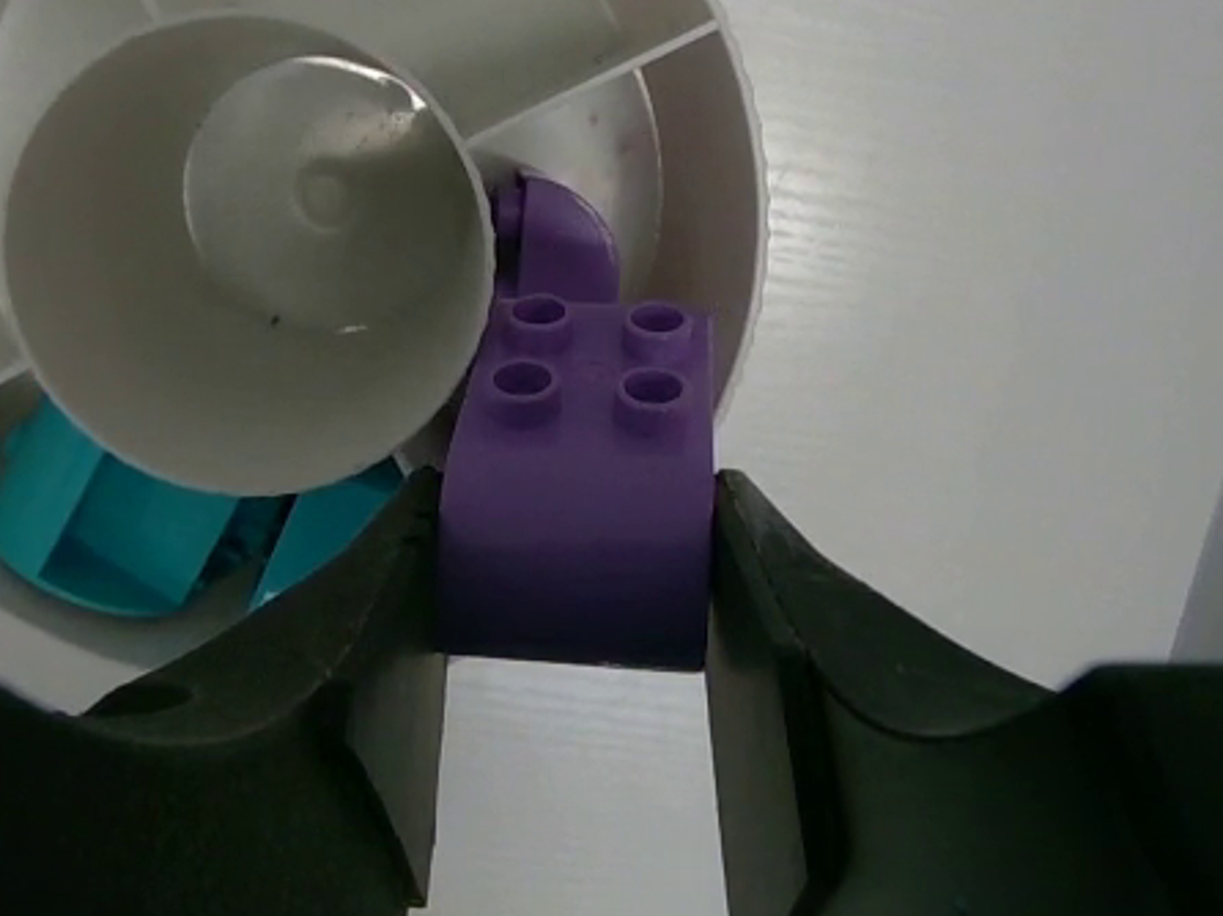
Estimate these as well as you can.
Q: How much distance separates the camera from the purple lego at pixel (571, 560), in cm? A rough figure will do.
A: 12
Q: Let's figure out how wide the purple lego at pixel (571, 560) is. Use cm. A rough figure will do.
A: 3
